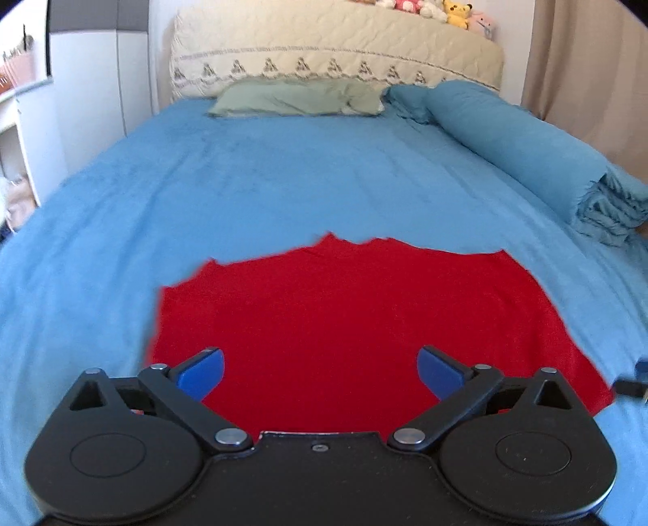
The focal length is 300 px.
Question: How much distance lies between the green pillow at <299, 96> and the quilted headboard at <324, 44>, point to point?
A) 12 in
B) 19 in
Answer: B)

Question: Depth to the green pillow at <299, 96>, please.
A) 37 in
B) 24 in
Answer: A)

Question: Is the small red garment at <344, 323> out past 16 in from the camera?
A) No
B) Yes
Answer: A)

